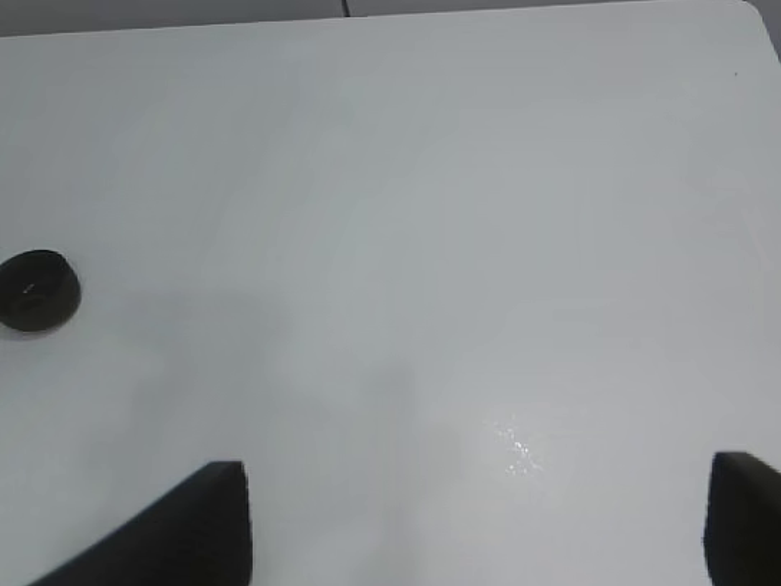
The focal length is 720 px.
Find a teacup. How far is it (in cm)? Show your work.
Position in the image: (36, 290)
Edges: (40, 250), (40, 332)
Span in the image = 332 - 250 = 82 px
Real span ≈ 4.9 cm
Distance = focal length * real span / span in the image = 720 * 4.9 / 82 = 43.0 cm
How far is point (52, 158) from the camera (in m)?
0.506
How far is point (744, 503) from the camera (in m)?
0.104
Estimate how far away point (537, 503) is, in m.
0.363
